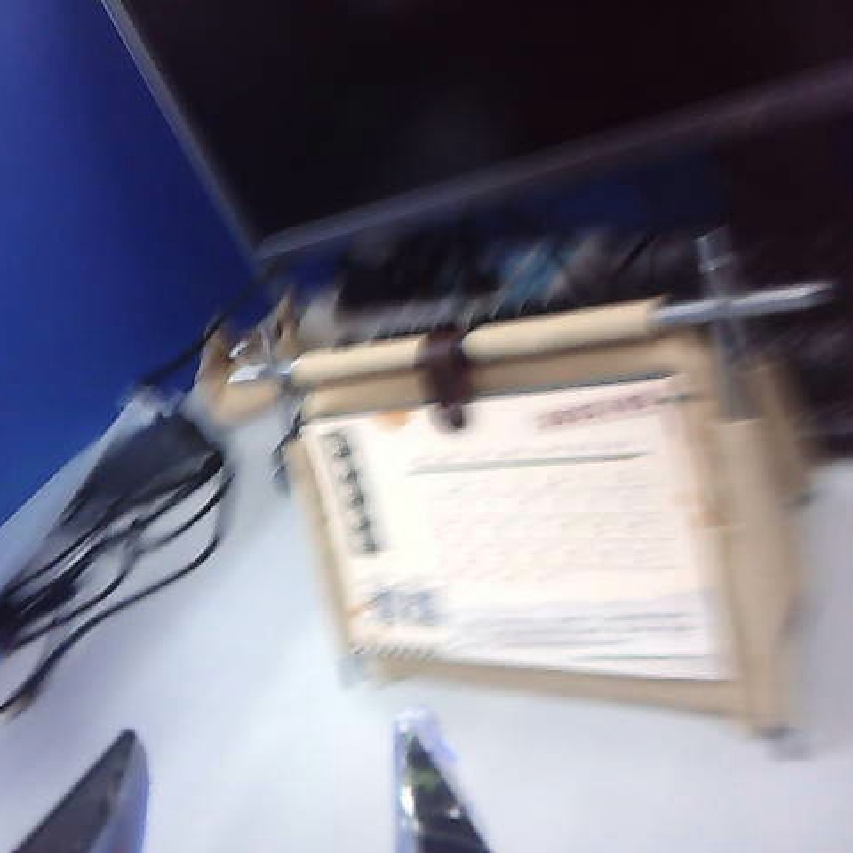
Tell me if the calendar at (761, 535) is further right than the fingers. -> yes
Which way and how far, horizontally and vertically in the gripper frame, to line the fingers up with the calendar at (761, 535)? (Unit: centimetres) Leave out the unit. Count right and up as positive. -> 14.5, -9.2
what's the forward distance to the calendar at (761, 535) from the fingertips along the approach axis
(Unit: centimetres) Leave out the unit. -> 15.3
